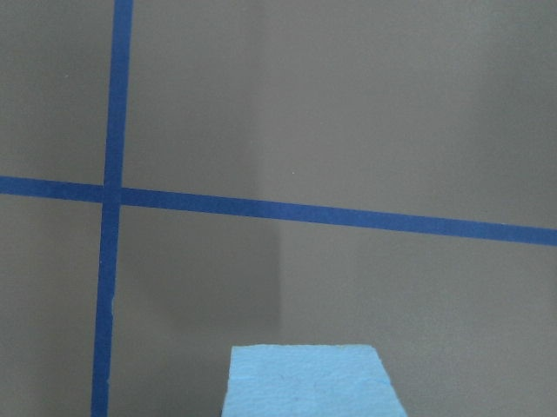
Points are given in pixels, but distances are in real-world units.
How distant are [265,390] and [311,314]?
0.113 metres

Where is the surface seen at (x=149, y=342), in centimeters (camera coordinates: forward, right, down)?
(24.0, -7.7, 7.9)

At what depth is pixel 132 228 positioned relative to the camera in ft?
0.765

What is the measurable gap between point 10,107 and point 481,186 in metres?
0.275

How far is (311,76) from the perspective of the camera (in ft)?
0.753

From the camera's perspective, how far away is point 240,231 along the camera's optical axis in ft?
0.774

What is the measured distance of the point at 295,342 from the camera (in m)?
0.244

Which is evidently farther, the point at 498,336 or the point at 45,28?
the point at 498,336

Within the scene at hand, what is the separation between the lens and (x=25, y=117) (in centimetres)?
22.5

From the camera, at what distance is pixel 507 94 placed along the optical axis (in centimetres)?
23.6

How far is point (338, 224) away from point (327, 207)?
12mm

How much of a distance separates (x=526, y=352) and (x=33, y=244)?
1.000ft

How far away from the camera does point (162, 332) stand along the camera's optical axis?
240 millimetres

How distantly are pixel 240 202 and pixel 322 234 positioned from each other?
2.04 inches

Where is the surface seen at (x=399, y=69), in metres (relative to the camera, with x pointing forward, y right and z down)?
(0.231, 0.070, -0.081)

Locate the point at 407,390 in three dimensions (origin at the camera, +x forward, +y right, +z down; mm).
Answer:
(251, 80, 112)

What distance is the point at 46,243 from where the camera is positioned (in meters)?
0.232

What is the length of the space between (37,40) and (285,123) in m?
0.144

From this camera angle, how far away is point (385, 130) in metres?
0.234

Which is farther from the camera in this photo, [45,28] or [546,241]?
[546,241]

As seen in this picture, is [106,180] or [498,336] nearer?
[106,180]
